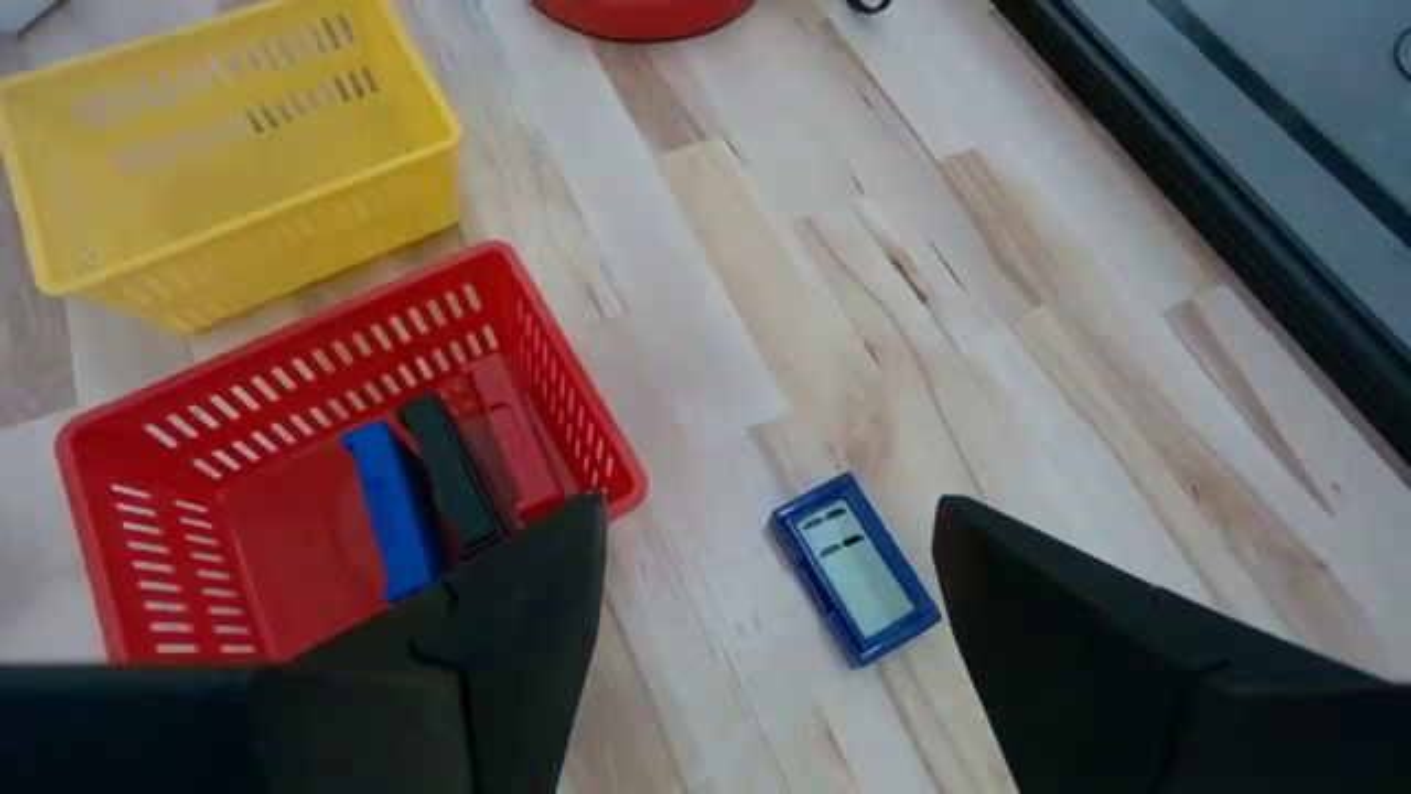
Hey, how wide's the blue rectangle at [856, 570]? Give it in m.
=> About 0.04 m.
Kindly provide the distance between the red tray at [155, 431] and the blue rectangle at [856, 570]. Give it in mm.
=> About 245 mm.
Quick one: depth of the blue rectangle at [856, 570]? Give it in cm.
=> About 26 cm.
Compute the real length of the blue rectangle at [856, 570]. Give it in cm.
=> About 6 cm.
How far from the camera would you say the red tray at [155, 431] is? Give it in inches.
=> About 9 in.
